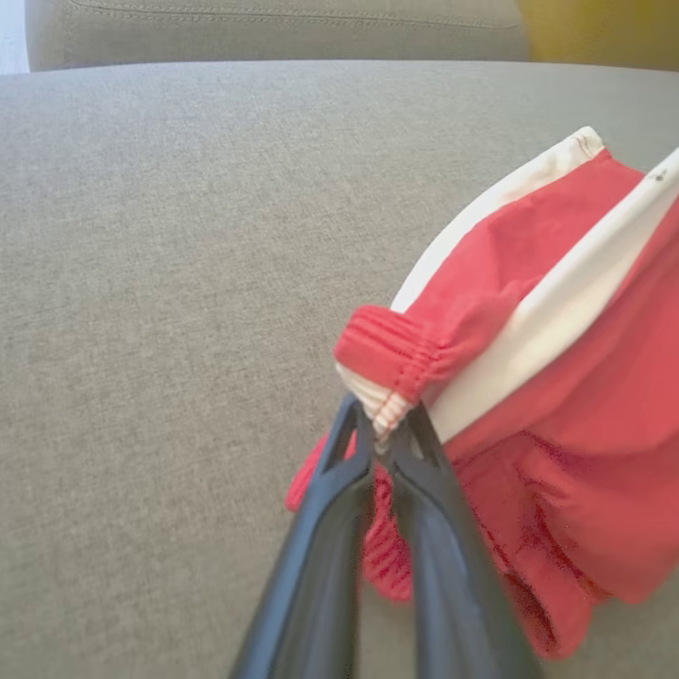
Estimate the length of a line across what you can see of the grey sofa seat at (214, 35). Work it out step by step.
Physical size ≈ 55.8 cm
Endpoints: (26, 35), (522, 35)
Size in pixels = 522 - 26 = 496 px
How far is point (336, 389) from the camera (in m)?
0.184
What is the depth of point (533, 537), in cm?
14.7
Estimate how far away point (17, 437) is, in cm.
15.2
